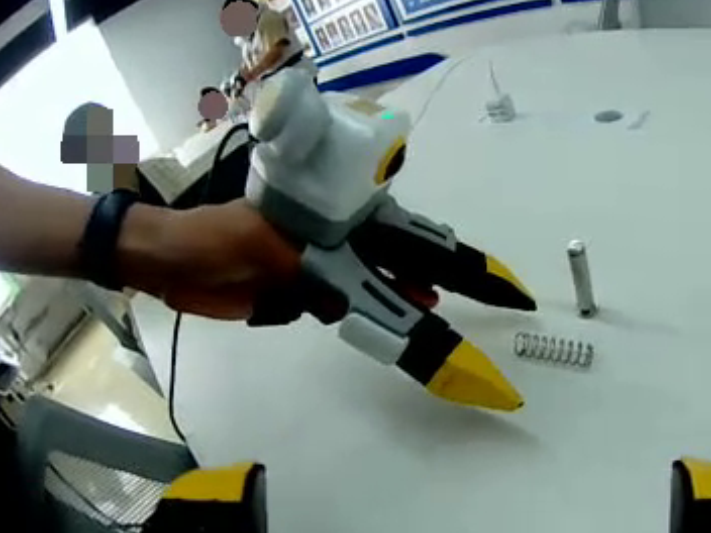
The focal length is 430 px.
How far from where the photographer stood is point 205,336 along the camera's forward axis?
19.74 inches

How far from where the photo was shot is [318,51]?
12.058 ft

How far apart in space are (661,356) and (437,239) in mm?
157

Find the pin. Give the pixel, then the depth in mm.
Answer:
(584, 277), 236 mm

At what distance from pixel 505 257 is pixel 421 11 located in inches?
110.44

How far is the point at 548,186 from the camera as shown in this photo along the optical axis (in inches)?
15.47

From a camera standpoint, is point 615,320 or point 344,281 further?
point 615,320

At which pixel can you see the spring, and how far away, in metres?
(554, 348), 0.242 metres

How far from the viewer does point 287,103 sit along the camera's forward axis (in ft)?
0.563

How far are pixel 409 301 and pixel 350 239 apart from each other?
5.2cm

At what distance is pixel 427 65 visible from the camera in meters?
2.851

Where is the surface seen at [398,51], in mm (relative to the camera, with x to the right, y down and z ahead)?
(251, -1634, 2947)

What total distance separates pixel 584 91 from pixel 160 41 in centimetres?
493.1

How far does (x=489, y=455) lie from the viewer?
0.710 ft

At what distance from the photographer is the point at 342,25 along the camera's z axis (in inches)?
126.20

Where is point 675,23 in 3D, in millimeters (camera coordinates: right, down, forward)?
(703, -596, 664)

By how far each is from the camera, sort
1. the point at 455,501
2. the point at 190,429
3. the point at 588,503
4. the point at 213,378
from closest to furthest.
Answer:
1. the point at 588,503
2. the point at 455,501
3. the point at 190,429
4. the point at 213,378

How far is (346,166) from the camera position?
184 mm

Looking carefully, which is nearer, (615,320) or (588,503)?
(588,503)
